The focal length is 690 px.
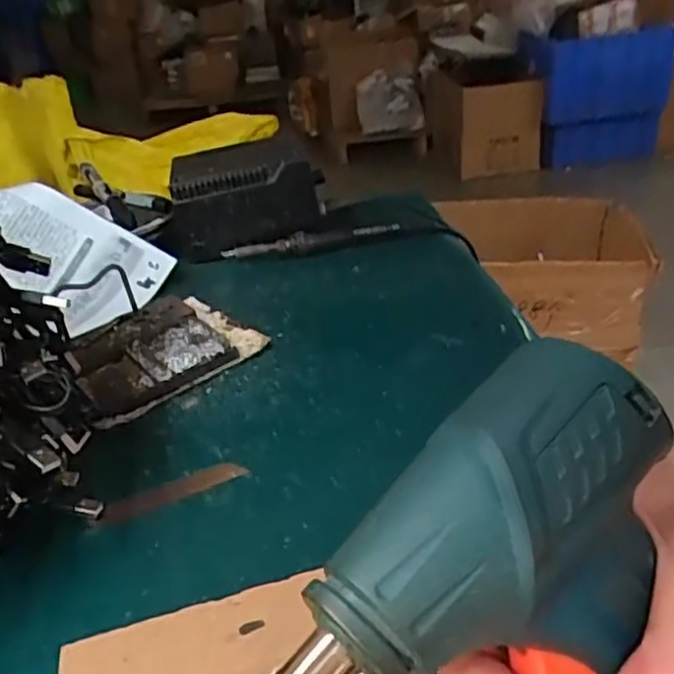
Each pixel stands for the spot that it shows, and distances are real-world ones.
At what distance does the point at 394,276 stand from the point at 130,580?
38.1cm

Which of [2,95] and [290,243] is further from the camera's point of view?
[2,95]

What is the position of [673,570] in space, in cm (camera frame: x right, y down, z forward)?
(8.1, 5.6, 16.4)

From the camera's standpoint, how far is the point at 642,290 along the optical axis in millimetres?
1212

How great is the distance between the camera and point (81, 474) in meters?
0.435

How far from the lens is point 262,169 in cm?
68.9

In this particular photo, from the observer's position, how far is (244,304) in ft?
2.054

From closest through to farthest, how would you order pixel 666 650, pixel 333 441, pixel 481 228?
pixel 666 650
pixel 333 441
pixel 481 228

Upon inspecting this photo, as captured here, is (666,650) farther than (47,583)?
No

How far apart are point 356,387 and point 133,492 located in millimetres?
172

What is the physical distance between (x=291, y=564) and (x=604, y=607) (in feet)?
0.744

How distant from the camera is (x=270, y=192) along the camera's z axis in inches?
27.40

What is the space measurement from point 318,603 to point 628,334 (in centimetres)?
120.6

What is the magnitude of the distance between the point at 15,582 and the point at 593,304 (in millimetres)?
1080

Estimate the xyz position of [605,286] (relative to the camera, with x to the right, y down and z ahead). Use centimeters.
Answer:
(47.8, -8.9, 122.3)

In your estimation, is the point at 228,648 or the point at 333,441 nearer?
the point at 228,648

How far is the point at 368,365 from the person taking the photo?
0.523 metres

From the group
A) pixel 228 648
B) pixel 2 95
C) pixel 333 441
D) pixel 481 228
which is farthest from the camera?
pixel 481 228

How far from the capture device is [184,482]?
1.392 ft

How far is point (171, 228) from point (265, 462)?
0.350 metres

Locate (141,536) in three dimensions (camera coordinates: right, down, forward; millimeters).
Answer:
(-110, 113, 387)

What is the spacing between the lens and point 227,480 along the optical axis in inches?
16.53

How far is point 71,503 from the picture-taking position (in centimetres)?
40.0
